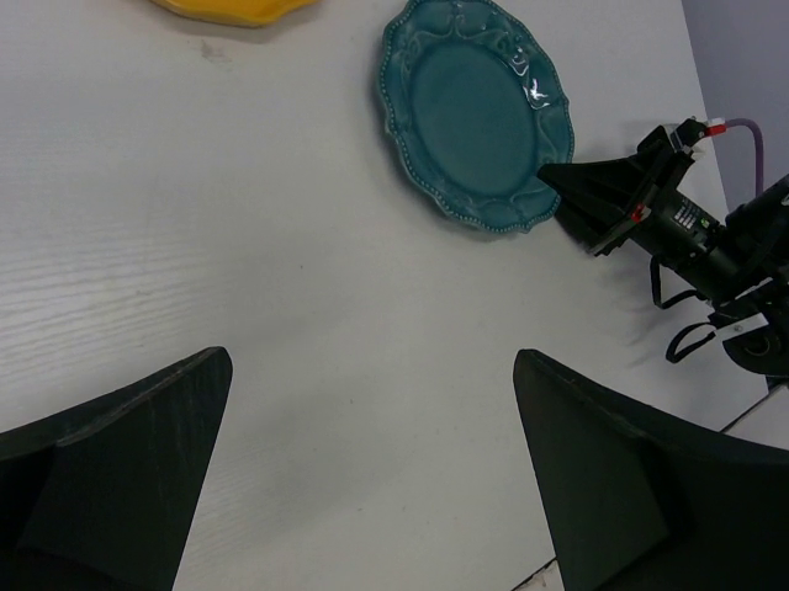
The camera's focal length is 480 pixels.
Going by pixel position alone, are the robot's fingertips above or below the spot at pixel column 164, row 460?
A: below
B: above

B

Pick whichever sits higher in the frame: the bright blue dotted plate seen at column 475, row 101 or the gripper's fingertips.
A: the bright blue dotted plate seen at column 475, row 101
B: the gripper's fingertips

A

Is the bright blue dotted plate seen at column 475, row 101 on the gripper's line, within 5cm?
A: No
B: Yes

A

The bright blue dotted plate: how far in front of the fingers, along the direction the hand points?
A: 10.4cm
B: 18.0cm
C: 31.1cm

C

